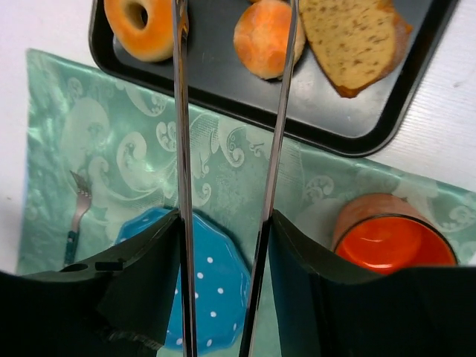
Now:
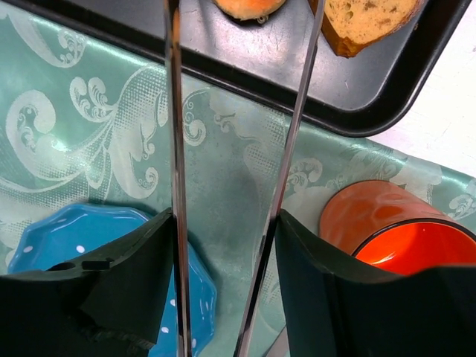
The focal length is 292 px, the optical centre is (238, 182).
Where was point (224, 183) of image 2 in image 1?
[258, 195]
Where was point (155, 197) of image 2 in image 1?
[208, 205]
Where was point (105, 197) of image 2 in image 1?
[174, 205]
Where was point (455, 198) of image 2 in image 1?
[454, 209]
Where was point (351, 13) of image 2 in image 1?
[344, 69]
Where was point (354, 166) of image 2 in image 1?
[359, 181]
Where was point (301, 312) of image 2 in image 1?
on the gripper
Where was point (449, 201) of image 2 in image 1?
[449, 212]
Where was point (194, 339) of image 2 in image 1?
[235, 323]
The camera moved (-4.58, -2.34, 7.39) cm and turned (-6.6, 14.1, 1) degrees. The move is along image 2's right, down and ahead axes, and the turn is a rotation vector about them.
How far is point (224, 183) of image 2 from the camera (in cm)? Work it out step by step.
Match in image 1: (258, 195)
Lens distortion: small
Without the rotation = (258, 195) rotated by (6.6, -14.1, -1) degrees = (185, 161)
Shift in x = 185 - 224 = -39 px
Pixels from centre = 185 - 238 = -53 px
Depth = (focal length * move right - pixels from centre * move ahead) / shift = (292 * (-4.58) - (-53) * 7.39) / (-39) = (-1337.36 - (-391.67)) / (-39) = -945.69 / (-39) = 24.2 cm
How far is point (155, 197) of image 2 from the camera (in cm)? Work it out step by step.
Match in image 1: (208, 205)
Lens distortion: small
Without the rotation = (208, 205) rotated by (6.6, -14.1, -1) degrees = (132, 173)
Shift in y = 173 - 197 = -24 px
Pixels from centre = 173 - 182 = -9 px
Depth = (focal length * move down - pixels from centre * move ahead) / shift = (292 * (-2.34) - (-9) * 7.39) / (-24) = (-683.28 - (-66.51)) / (-24) = -616.77 / (-24) = 25.7 cm
